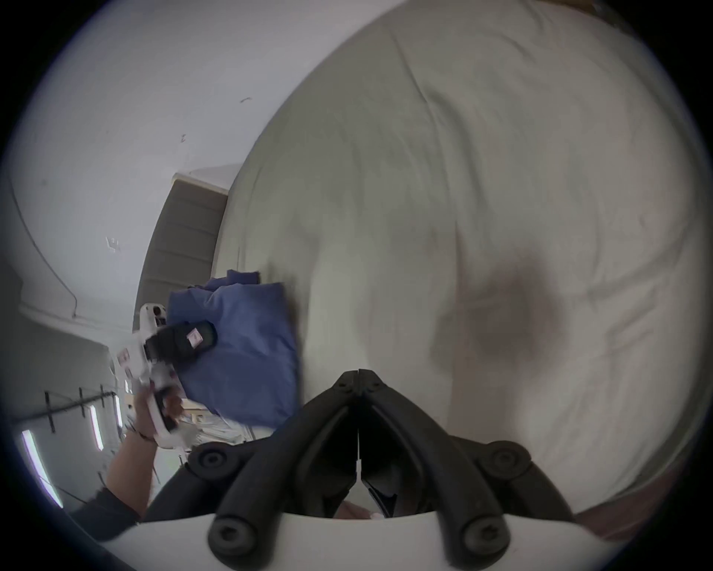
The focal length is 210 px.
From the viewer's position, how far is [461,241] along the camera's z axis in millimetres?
124

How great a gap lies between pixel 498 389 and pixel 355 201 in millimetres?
195

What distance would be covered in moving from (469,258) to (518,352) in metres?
0.064

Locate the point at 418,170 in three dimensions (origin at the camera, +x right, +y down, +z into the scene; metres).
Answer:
(0.051, -0.095, 0.152)

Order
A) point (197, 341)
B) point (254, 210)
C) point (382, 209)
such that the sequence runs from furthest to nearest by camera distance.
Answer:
point (254, 210), point (197, 341), point (382, 209)

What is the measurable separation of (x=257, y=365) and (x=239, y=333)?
44 mm

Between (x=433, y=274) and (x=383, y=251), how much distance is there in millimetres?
48

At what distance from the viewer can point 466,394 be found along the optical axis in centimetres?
10.6

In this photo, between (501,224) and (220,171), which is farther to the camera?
(220,171)

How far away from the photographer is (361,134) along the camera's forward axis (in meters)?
0.213

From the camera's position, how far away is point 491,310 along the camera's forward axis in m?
0.106

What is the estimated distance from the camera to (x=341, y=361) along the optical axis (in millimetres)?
178

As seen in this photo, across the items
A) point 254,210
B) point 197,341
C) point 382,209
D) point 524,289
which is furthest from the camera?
point 254,210

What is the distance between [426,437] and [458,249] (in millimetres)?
110

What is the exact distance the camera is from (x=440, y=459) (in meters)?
0.043

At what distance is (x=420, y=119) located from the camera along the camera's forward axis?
15.6 cm

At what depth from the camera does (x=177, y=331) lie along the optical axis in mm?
190

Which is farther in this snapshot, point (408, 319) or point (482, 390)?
point (408, 319)

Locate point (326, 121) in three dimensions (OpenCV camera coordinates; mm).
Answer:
(-51, -281, 288)

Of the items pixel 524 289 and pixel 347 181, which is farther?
pixel 347 181

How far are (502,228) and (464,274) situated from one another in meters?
0.038

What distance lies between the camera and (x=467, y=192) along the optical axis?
0.123m

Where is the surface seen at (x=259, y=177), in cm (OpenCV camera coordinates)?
(-27.4, -30.4, 50.3)
